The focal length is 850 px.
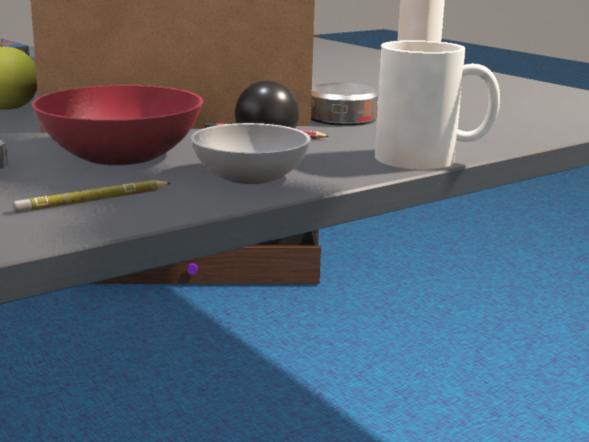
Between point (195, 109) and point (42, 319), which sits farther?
point (42, 319)

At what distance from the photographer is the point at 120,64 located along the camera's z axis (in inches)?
35.66

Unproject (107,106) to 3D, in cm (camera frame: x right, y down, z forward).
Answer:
(-19.7, -12.1, 88.7)

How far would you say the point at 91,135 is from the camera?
0.753m

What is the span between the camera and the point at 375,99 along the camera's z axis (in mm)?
982

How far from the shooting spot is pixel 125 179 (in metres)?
0.762

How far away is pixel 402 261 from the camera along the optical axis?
234.7 centimetres

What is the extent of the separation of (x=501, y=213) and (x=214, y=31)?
6.532 feet

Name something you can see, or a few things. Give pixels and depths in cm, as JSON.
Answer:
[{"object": "mug", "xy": [425, 103], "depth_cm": 79.3}, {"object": "pen", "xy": [86, 195], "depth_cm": 69.4}, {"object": "can", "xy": [343, 104], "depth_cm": 96.2}]

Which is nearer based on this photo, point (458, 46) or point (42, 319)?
point (458, 46)

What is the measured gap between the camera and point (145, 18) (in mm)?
895

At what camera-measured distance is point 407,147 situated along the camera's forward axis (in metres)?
0.809

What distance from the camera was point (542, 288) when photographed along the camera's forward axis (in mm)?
2198

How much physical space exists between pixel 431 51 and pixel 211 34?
23.7 cm

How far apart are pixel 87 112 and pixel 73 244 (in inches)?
11.86

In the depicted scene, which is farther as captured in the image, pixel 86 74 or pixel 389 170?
pixel 86 74

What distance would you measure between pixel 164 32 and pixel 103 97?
0.096 meters

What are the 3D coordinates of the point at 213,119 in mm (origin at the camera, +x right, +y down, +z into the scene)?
(-90, -114, 946)
